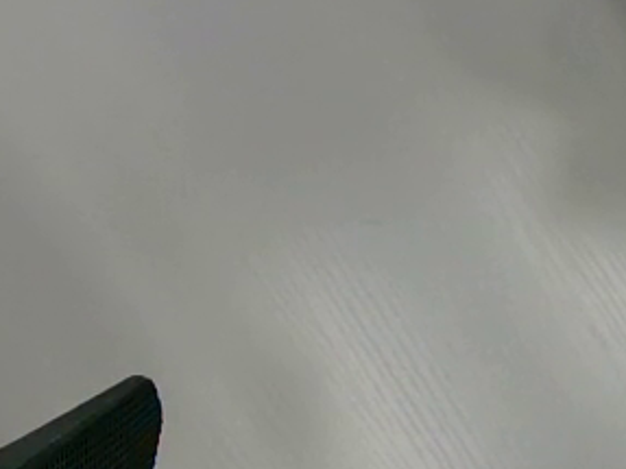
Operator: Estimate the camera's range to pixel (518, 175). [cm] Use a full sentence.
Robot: In camera coordinates, pixel (518, 175) has a depth of 40.0 cm.
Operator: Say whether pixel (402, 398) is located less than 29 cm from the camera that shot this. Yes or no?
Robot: No
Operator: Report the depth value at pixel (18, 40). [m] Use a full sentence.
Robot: The distance from the camera to pixel (18, 40) is 0.387 m.
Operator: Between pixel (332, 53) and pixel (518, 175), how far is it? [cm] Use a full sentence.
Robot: Taking depth into account, pixel (518, 175) and pixel (332, 53) are 10.3 cm apart.
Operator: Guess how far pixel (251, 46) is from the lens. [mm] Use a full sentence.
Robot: Along the camera's viewing axis, pixel (251, 46) is 396 mm out.
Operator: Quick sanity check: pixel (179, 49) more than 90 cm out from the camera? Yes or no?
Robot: No
